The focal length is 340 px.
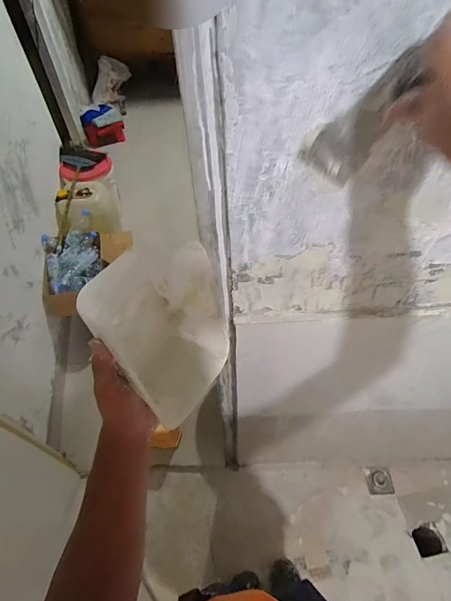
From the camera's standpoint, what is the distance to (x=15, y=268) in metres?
1.404

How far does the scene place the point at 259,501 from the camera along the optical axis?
139.6cm

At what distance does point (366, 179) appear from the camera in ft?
1.237

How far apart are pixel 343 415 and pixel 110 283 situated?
0.912 meters

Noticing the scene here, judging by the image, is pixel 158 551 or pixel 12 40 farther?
pixel 12 40

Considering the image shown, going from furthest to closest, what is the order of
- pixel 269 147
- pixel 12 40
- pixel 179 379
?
1. pixel 12 40
2. pixel 179 379
3. pixel 269 147

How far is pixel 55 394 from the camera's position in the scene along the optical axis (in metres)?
1.566

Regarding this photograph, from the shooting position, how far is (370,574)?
4.133ft

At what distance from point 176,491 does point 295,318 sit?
1187 millimetres

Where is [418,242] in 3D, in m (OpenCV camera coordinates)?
(0.257, -0.077, 0.455)

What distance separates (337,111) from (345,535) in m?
1.522

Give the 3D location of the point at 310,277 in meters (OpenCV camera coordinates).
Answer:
(0.126, -0.035, 0.506)

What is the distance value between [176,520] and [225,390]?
87.3cm

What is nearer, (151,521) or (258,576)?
(258,576)

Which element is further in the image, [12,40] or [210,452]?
[12,40]

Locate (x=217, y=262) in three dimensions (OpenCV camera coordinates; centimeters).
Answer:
(-1.1, -5.5, 49.1)

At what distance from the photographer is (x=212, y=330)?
39.0cm

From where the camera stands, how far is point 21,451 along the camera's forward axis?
1253 mm

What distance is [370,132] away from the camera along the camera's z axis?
0.333 m

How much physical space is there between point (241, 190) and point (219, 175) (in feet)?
0.097

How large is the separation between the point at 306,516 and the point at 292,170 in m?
1.408

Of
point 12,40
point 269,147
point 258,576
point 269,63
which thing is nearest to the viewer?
point 269,63

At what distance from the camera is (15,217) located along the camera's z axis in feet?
4.800
